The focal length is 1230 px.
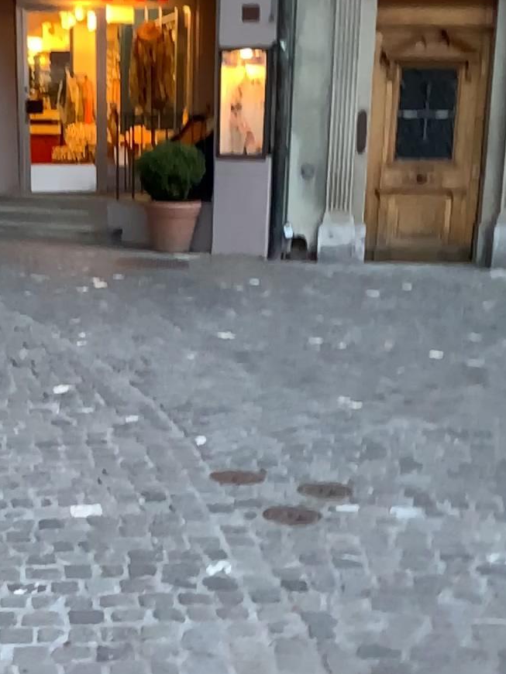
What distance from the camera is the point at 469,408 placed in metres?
5.07

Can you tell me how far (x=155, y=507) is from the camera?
162 inches

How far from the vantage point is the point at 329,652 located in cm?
305

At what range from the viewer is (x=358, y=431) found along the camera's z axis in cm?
484

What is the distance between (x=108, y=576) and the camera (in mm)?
3473

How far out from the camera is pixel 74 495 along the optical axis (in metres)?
4.21
